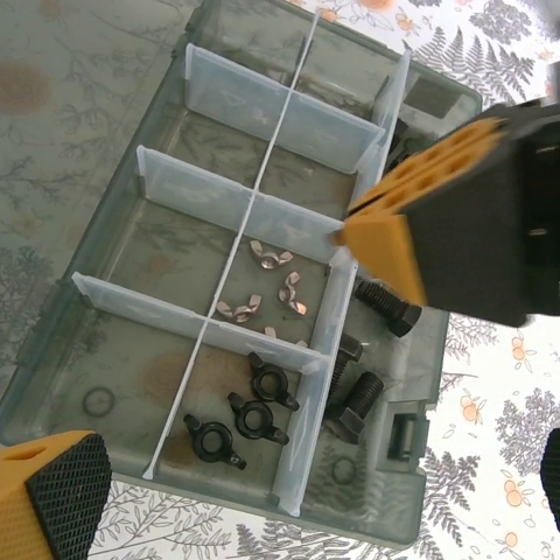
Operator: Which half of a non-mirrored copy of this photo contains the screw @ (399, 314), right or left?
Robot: right
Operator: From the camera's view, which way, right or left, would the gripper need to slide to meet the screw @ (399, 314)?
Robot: right
